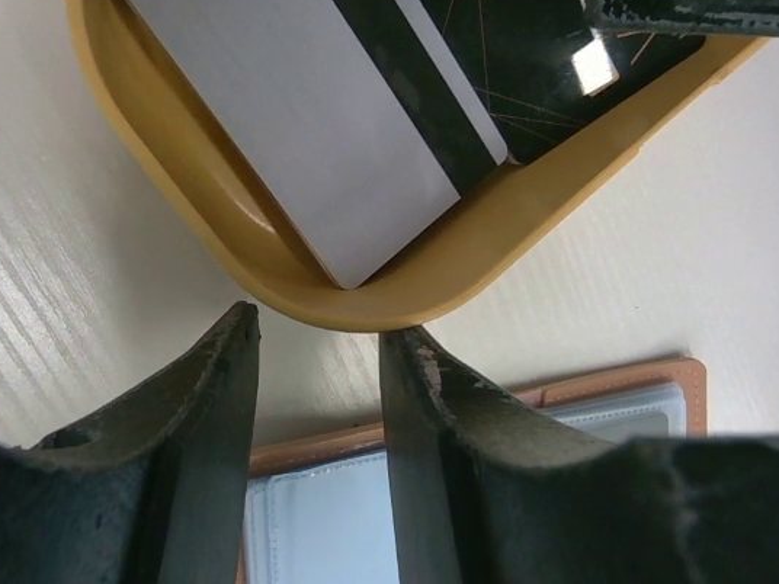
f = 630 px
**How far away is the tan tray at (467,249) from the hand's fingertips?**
0.040 m.

